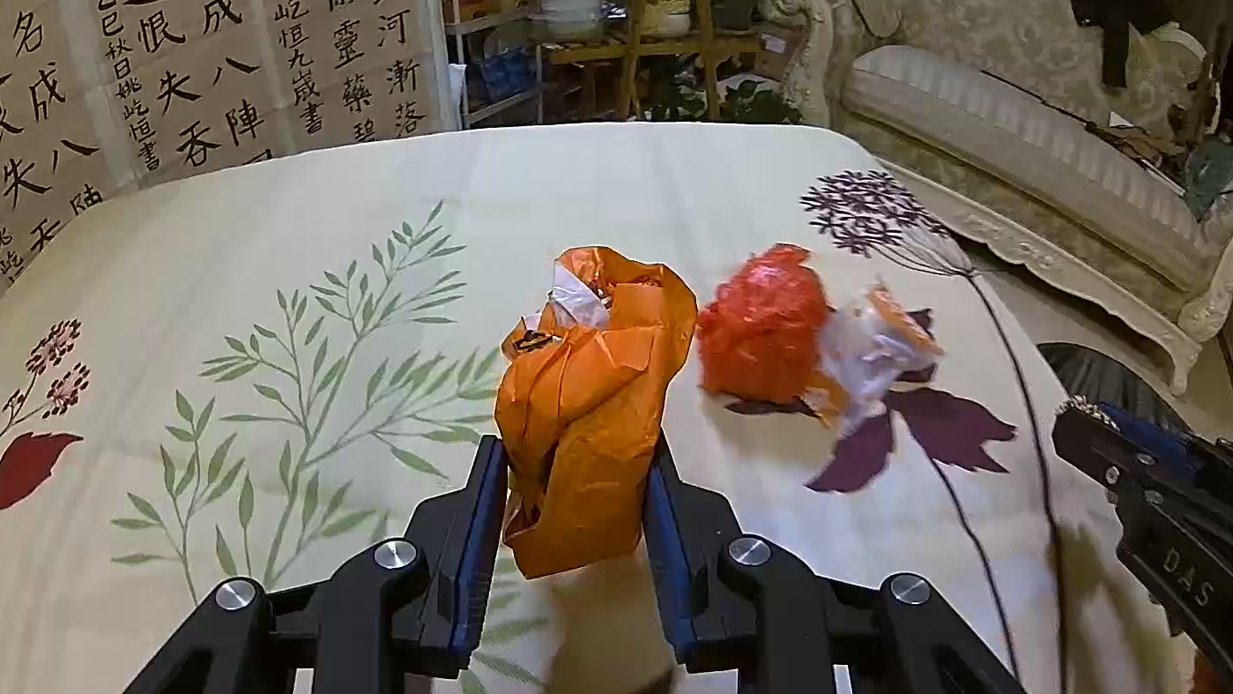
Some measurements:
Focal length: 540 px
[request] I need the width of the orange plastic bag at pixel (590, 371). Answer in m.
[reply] 0.035
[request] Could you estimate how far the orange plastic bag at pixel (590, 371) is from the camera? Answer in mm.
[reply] 111
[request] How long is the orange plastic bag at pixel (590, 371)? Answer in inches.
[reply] 3.3
